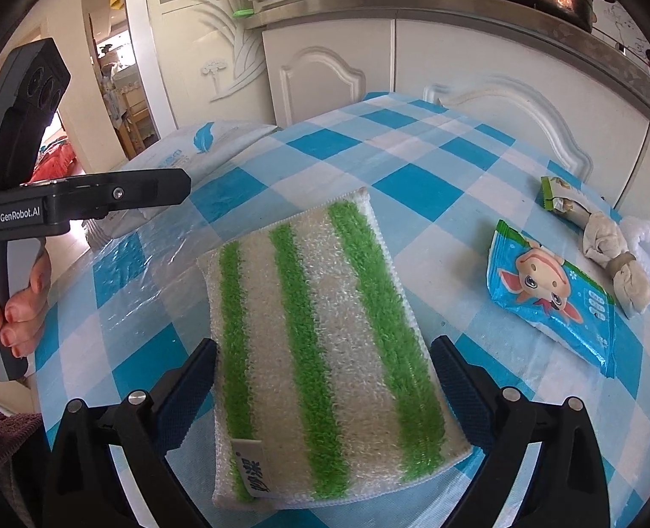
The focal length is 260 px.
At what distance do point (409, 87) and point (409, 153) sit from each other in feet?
0.772

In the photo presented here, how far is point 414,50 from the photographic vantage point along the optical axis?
0.967 ft

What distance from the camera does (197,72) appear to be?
508 millimetres

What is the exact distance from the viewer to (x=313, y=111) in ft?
1.823

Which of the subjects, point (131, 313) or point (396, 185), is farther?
point (396, 185)

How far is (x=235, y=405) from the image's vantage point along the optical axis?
8.4 cm

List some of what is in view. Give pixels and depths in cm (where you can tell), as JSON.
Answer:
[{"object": "small blue cartoon wrapper", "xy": [553, 298], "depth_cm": 10.6}, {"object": "table", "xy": [412, 157], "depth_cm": 22.3}, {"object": "clear plastic film", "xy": [130, 259]}, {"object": "green snack wrapper", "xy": [554, 194]}, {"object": "green-and-white striped sponge cloth", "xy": [321, 340], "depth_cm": 8.9}, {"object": "crumpled tissue wad", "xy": [633, 287]}]

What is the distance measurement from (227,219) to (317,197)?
0.068m

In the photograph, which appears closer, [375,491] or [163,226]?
[375,491]

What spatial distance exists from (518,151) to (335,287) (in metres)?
0.325

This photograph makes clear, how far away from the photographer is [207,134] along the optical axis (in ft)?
0.521

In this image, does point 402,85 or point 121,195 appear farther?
point 402,85

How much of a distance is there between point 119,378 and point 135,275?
0.077m

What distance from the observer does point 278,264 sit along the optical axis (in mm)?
110

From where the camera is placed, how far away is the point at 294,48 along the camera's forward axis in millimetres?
453

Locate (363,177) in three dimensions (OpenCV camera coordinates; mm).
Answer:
(31, -71, 204)

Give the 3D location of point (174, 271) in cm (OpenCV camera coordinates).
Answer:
(-10.0, 0.4, 15.5)

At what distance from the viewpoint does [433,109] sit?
31.8 centimetres
